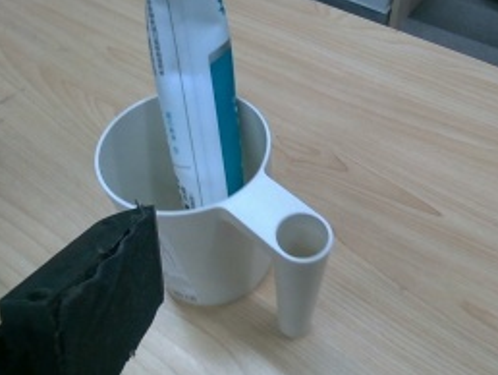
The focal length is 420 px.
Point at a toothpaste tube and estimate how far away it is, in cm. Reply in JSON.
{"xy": [188, 35], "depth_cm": 17.4}
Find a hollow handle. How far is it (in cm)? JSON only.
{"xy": [269, 211], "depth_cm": 15.9}
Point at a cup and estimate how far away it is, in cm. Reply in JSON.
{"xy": [253, 230], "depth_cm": 15.4}
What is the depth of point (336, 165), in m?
0.307
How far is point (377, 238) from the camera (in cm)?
27.0
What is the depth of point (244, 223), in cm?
15.7
